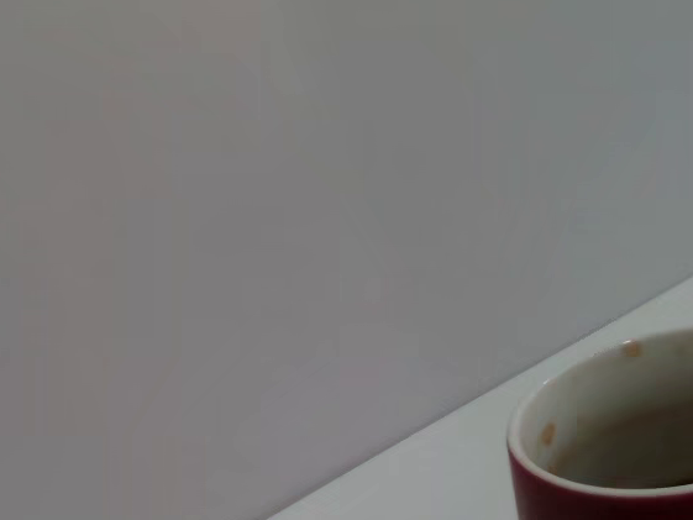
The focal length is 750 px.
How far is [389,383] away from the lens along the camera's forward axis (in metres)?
0.455

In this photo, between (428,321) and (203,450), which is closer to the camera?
(203,450)

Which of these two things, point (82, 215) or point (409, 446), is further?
point (409, 446)

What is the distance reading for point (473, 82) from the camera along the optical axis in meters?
0.442

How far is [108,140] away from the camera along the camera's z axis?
0.355 metres

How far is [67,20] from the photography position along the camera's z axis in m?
0.341

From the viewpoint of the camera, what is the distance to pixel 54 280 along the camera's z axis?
35.2cm

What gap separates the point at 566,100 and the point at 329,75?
16.2cm

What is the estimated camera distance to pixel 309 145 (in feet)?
1.325

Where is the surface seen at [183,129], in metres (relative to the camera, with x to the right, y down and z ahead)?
(-0.080, -0.065, 0.370)

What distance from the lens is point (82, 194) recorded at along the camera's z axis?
35.2cm

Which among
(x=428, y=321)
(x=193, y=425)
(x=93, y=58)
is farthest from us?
(x=428, y=321)

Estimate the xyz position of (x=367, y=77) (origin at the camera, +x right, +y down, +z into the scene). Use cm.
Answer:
(1.1, -10.0, 41.2)

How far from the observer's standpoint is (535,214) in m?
0.477

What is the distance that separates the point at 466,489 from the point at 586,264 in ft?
0.589

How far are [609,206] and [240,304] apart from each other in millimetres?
259

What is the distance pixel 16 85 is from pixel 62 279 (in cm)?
9.0

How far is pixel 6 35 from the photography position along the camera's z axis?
331 millimetres

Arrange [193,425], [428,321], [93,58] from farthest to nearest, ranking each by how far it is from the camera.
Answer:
[428,321], [193,425], [93,58]

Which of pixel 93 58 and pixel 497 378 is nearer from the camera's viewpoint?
pixel 93 58

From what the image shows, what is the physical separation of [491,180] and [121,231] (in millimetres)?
221

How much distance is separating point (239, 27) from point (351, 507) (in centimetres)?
26.6

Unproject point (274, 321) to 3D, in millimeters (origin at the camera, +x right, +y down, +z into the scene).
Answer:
(-39, 34, 408)
